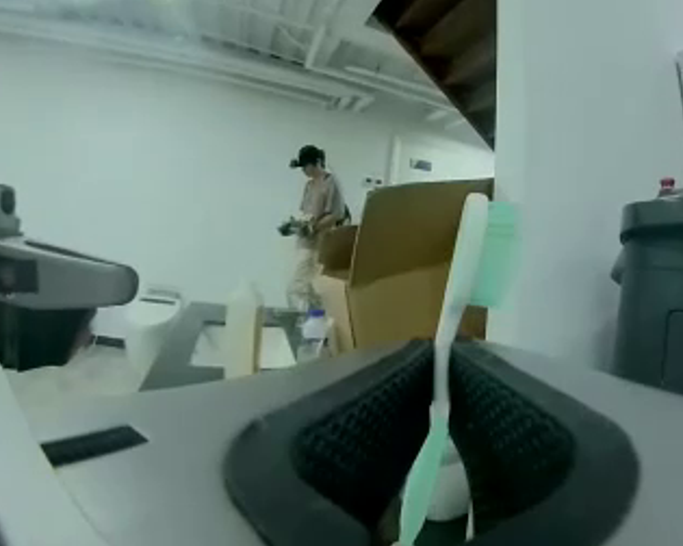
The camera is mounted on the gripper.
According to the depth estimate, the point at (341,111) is 10.9 ft from the camera.
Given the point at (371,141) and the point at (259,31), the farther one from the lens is the point at (371,141).
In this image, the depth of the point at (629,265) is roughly 1.4 ft.
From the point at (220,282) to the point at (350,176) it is 5.5 ft.
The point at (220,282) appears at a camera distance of 10.5 ft.
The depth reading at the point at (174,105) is 9.3 ft.
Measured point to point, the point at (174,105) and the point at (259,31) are 3.5 ft apart.
